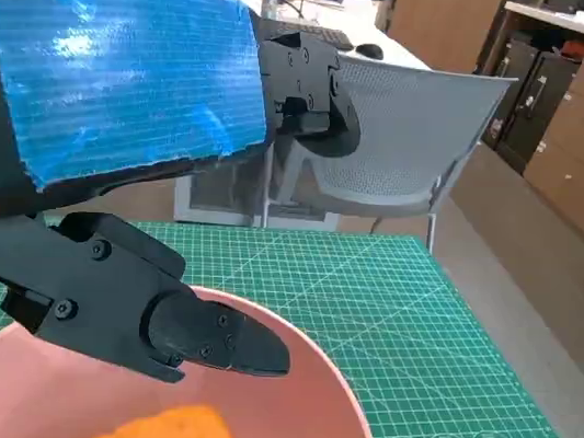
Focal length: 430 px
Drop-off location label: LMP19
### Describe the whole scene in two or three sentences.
A black gripper with blue tape on it reaches over a pink, bowl-like container that has something orange inside. The container sits on a green cutting mat marked with a grid. Behind it are a grey chair, a white desk with a keyboard, and some dark cabinets.

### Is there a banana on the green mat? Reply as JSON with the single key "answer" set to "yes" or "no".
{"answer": "no"}

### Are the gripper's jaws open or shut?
Open

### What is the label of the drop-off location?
The drop-off location label is LMP19.

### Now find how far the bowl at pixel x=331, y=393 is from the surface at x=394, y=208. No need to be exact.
Roughly 99 cm

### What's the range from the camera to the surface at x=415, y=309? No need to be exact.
Roughly 41 cm

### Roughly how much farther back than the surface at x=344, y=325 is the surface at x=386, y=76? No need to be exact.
Roughly 51 cm

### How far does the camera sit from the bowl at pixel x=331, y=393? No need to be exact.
Roughly 21 cm

